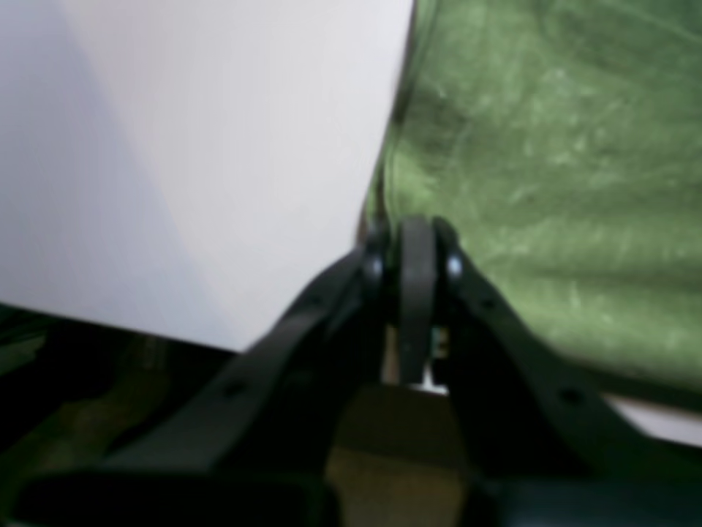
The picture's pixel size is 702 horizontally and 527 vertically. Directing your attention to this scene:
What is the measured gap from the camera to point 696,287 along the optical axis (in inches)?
4.64

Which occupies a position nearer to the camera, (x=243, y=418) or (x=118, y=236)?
(x=243, y=418)

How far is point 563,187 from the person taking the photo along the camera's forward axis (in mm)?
123

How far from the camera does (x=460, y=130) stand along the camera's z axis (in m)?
0.123

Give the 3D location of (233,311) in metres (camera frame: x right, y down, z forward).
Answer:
(-0.039, 0.016, 0.140)

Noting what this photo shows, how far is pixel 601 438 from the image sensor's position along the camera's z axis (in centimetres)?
5.0

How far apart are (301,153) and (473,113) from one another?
56 mm

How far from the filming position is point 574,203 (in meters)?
0.123

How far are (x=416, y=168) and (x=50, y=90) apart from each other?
122mm

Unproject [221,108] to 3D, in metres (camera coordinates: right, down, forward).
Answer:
(-0.041, -0.050, 0.135)

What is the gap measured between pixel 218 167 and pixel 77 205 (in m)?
0.050

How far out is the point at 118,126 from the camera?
140 mm

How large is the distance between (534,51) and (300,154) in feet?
0.267

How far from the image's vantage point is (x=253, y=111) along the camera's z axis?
13.4cm

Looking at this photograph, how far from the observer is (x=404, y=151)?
0.416 feet

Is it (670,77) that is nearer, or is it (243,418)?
(243,418)

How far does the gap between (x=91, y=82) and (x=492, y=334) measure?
148 millimetres

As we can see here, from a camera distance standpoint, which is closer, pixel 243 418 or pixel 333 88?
pixel 243 418

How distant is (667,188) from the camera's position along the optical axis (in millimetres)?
119

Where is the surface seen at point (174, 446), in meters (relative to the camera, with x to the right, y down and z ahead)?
(-0.022, 0.024, 0.054)

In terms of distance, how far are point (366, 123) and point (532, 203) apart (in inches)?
2.37
